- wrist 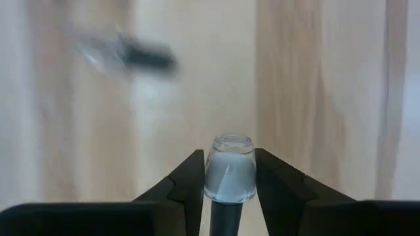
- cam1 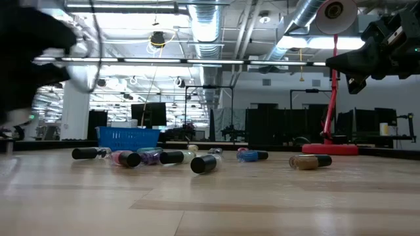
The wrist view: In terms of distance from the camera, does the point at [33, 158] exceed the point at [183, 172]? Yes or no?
Yes
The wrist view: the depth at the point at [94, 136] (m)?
0.166 meters
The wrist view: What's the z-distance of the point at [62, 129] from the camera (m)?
0.167 meters
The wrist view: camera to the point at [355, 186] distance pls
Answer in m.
0.162 meters
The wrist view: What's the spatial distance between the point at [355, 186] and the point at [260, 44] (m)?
0.131 meters
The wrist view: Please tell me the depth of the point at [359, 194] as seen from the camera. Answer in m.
0.163 meters
